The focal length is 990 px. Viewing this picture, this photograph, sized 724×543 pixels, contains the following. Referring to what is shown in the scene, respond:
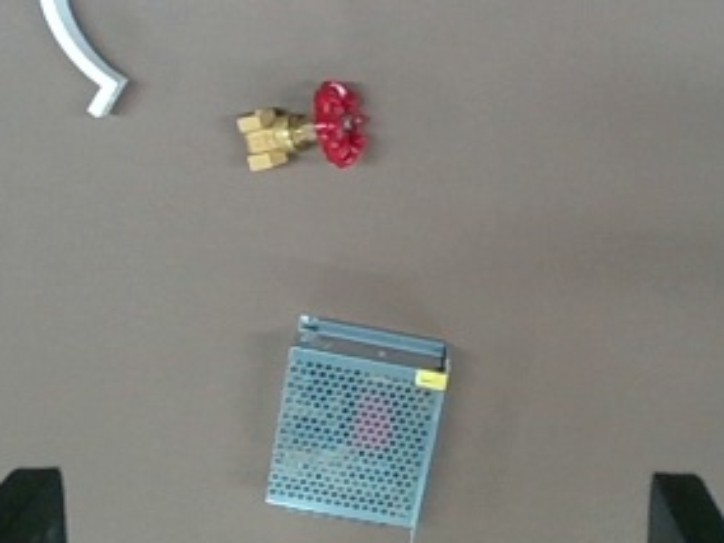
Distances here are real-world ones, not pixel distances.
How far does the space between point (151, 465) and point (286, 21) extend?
0.315 m

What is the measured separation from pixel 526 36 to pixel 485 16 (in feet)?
0.092

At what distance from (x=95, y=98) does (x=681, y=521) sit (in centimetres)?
54.8

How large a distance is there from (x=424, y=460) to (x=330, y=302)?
11.7cm

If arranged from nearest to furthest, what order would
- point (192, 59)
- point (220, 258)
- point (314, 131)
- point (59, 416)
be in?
point (314, 131)
point (192, 59)
point (220, 258)
point (59, 416)

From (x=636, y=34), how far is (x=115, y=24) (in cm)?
32.0

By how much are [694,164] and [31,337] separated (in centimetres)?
44.5

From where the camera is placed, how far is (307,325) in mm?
654

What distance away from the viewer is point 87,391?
0.684 m

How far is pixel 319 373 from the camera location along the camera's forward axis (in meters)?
0.627

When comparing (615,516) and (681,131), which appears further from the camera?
(615,516)

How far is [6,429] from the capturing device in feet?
2.288

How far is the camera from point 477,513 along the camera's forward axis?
2.267 ft

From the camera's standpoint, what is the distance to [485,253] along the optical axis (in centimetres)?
63.3

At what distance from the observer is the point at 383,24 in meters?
0.593

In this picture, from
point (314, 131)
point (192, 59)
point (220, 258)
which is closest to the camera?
point (314, 131)

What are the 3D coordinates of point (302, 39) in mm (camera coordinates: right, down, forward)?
(-37, -143, 600)

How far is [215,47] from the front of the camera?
0.605 m

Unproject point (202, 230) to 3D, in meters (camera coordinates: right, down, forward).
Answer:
(-0.102, -0.028, 0.643)

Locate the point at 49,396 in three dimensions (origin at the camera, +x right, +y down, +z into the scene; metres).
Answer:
(-0.208, 0.081, 0.688)

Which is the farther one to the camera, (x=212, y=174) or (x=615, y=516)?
(x=615, y=516)

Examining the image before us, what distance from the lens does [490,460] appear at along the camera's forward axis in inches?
26.69

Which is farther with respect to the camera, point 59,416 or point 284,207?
point 59,416
